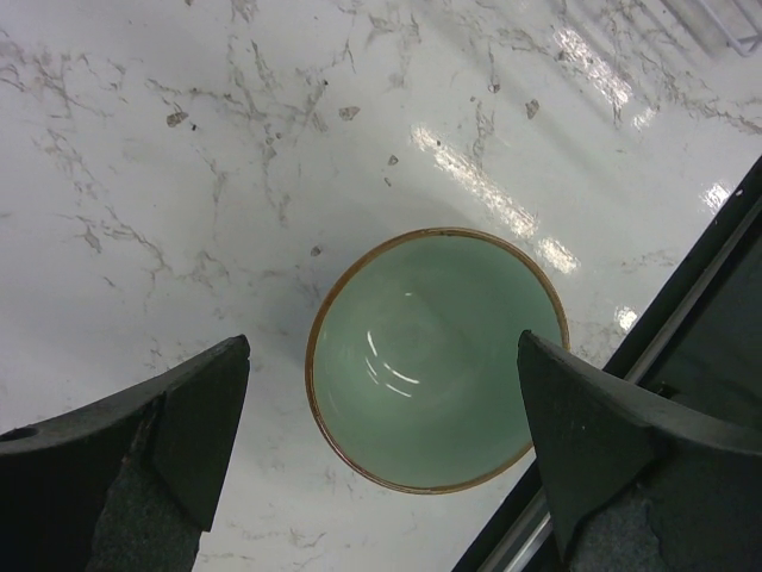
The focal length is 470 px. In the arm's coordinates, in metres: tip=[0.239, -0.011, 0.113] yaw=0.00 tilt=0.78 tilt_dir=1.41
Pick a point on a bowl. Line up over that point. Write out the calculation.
Bowl: pixel (413, 392)
Going straight down, the gripper lands at: (357, 304)
Offset right in the picture: about 0.028 m
Offset up in the picture: about -0.047 m
Picture right, in the arm's axes = (cos(yaw), sin(yaw)) = (cos(0.00), sin(0.00)) = (1.000, 0.000)
Picture up, in the arm's axes = (-sin(yaw), cos(yaw)) = (0.000, 1.000)
Move = offset right * picture right + offset up * picture up = 0.028 * (1.000, 0.000) + (-0.047) * (0.000, 1.000) = (0.028, -0.047) m
New position = tip + move = (0.239, -0.011) + (0.028, -0.047) = (0.267, -0.058) m
Length of the move = sqrt(0.028^2 + (-0.047)^2) = 0.055 m
Lined up before the move (within 0.02 m)? 0.055 >= 0.02, so no
